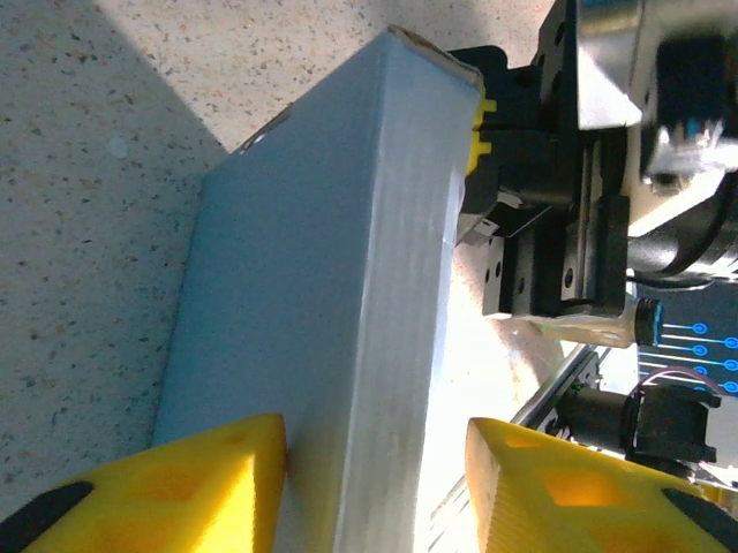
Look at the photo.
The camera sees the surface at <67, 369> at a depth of 163 mm.
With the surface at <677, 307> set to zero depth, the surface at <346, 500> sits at -613 mm.
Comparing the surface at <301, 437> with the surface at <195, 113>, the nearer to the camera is the surface at <301, 437>.
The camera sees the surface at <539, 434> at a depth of 79 mm.
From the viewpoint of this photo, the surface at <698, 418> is 404 mm away.
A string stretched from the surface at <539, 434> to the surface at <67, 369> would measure 164 mm.
